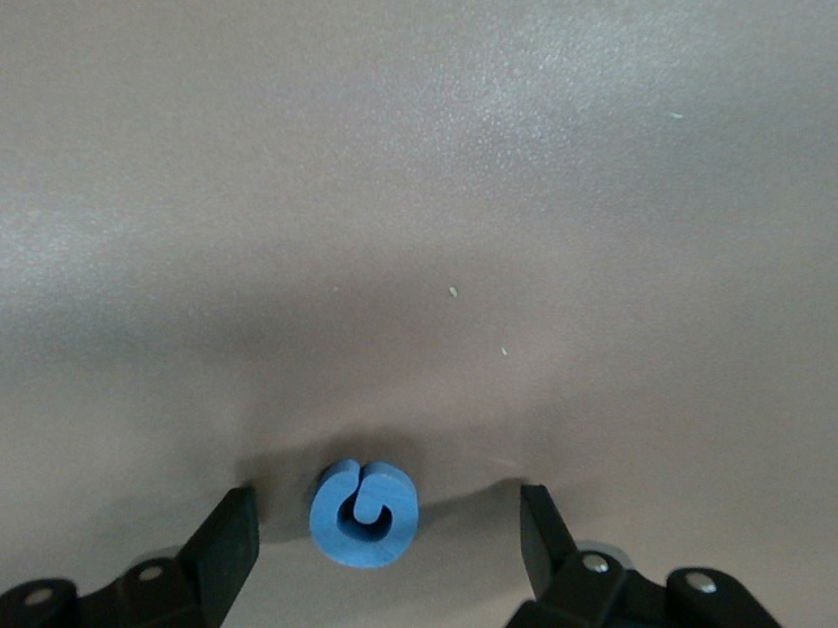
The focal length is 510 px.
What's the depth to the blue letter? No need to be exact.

6 inches

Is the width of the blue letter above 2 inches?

no

